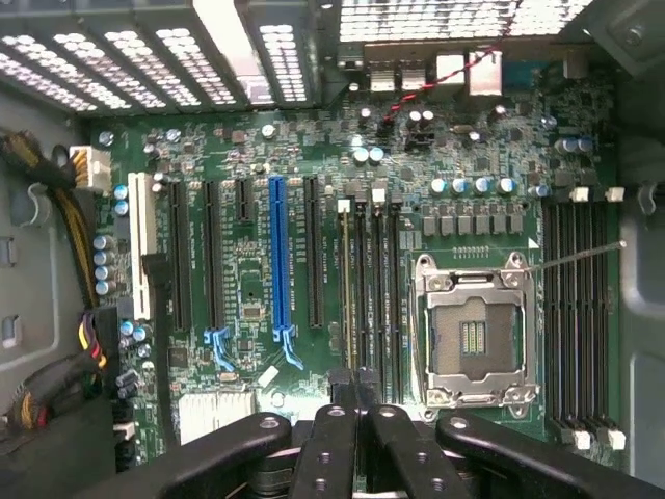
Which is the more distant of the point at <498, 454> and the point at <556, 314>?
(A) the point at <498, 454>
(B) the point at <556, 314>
B
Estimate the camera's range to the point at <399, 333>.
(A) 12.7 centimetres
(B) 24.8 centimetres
B
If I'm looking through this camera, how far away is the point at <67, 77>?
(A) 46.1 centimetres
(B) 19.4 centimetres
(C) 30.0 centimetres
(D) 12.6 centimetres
B
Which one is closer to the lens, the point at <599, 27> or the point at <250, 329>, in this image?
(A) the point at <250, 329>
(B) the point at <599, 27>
B
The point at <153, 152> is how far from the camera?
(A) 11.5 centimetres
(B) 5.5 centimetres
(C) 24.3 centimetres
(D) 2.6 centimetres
C
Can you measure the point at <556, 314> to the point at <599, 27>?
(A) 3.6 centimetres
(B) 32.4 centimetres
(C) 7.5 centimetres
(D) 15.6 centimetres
D
